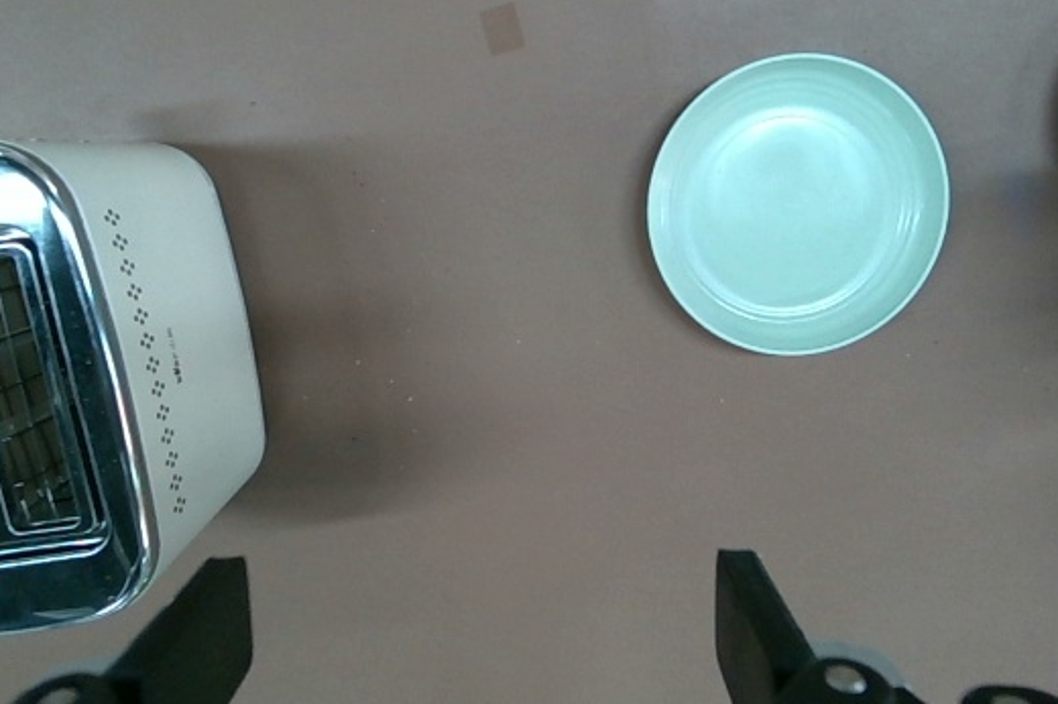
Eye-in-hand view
Q1. what move in the camera's directions, left/right, up/down and forward/back, gets the green plate located at (800, 198) to where the toaster located at (64, 310) is?
A1. Left 405 mm, down 69 mm, back 162 mm.

Q2. Is the width of the green plate located at (800, 198) larger than 300 mm?
A2. No.

